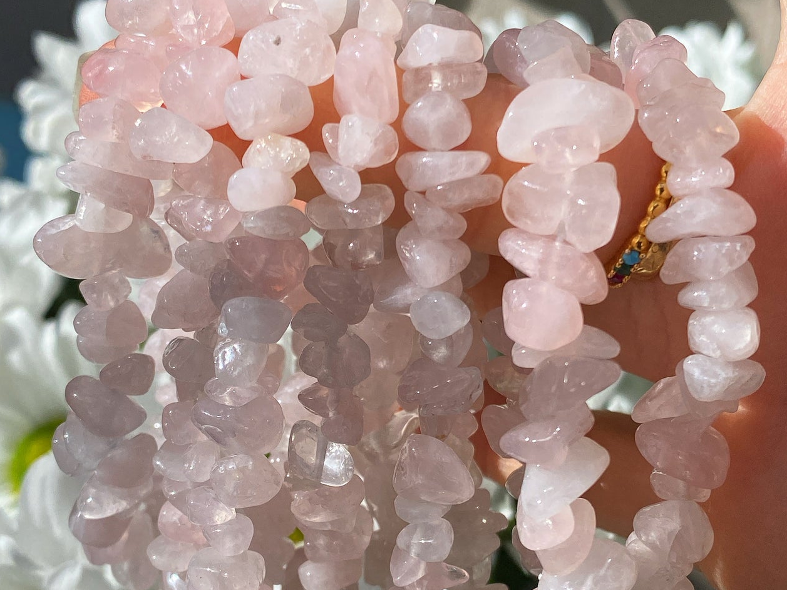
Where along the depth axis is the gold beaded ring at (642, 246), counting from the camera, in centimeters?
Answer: Its depth is about 18.3 centimeters.
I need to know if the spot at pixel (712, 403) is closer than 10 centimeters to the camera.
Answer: No.
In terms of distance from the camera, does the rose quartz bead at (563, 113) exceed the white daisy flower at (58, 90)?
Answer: No.
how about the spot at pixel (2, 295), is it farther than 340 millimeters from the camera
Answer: No.
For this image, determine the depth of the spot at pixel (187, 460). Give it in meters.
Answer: Looks like 0.167 meters.
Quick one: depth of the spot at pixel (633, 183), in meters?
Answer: Maybe 0.180 meters.
